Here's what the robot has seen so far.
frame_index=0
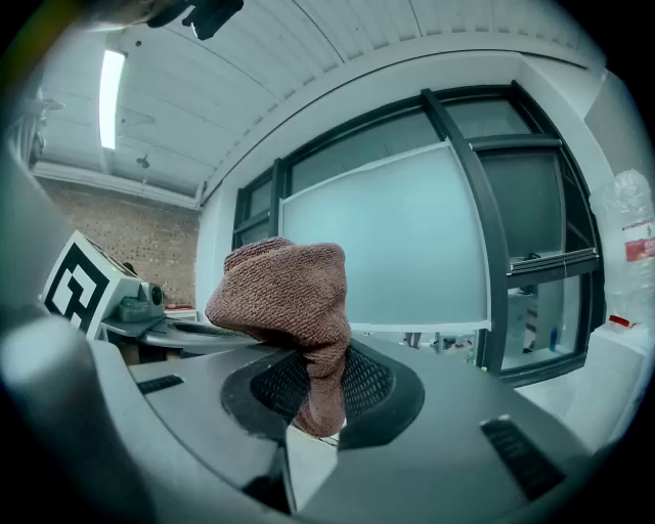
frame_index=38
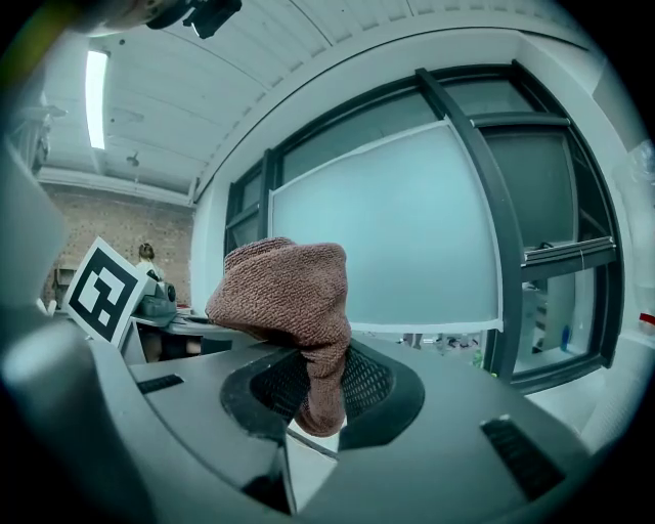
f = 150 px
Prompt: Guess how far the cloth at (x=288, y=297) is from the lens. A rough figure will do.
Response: 67 mm.

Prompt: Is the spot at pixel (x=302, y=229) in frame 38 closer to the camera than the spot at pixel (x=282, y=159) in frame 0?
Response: Yes.

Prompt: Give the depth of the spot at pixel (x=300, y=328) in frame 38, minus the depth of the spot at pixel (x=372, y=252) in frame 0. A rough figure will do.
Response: -973 mm.

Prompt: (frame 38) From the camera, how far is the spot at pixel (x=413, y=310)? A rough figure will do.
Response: 743 mm.

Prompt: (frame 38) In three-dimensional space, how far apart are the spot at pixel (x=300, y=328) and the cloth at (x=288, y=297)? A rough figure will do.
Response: 15 mm.

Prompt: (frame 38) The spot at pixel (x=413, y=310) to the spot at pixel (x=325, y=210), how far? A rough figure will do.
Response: 877 mm.

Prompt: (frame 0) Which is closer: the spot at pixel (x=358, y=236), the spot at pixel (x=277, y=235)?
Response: The spot at pixel (x=358, y=236).

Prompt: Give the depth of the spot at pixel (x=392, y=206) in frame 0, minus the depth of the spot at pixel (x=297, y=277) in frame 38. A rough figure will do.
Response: 912 mm.

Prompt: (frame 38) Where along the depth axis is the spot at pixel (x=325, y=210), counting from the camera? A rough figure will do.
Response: 1113 mm.

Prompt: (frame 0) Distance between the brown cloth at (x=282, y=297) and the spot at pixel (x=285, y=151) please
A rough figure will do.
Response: 2032 mm.

